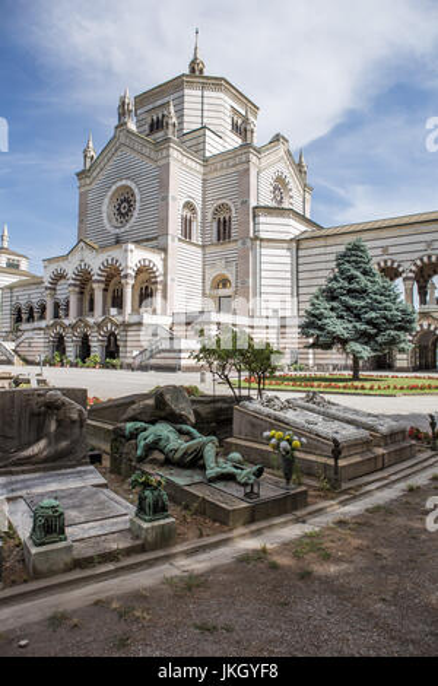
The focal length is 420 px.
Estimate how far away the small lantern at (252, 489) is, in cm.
521.1
